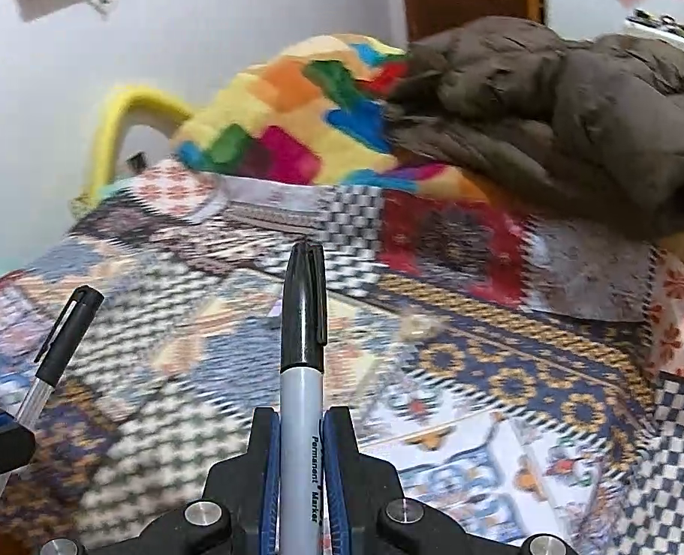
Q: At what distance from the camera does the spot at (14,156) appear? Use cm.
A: About 103.7 cm.
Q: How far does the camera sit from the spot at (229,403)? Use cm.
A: About 41.0 cm.
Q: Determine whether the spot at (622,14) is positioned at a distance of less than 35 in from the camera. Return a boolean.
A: False
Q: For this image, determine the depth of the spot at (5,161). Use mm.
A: About 1018 mm.
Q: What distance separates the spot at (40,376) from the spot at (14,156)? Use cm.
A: About 124.0 cm.
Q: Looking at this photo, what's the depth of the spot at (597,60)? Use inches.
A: About 16.3 in.
